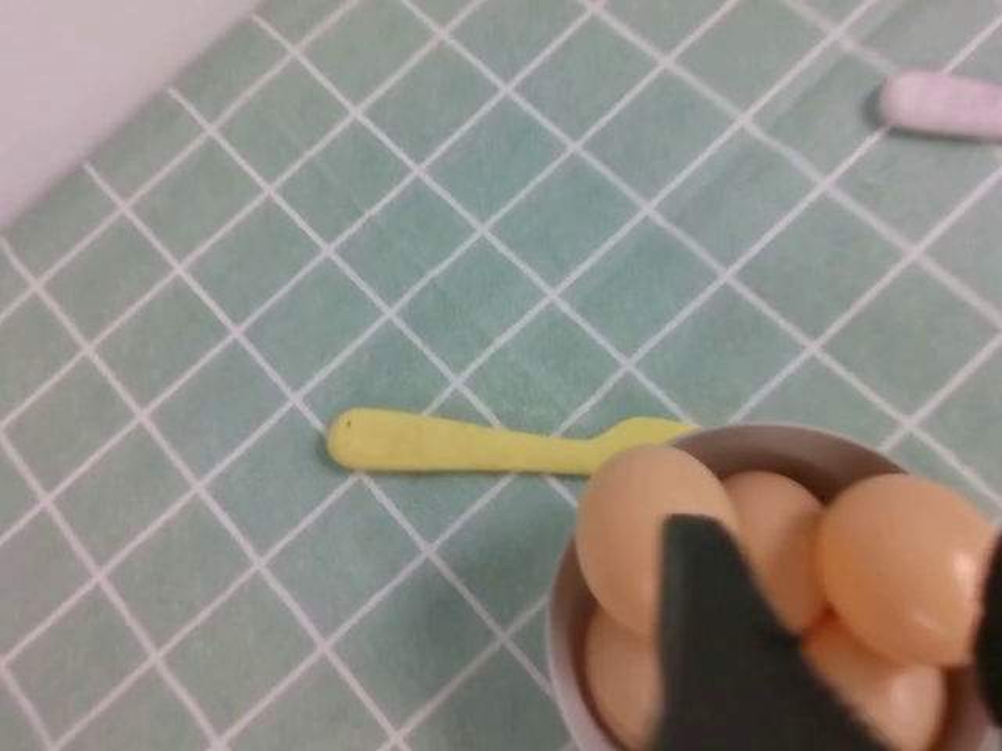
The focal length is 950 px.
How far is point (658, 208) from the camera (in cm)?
36.1
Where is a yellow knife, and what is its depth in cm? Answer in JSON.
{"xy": [367, 438], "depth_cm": 34.9}
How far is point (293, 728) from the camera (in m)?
0.330
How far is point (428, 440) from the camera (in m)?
0.345
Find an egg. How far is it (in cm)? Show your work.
Location: (902, 543)
Opposite edges: (884, 655), (916, 476)
Apparent size = √((916 − 884)² + (655 − 476)²) = 182 px
Actual size ≈ 4.7 cm
Depth = focal length × actual size / apparent size = 950 × 4.7 / 182 = 24.5 cm
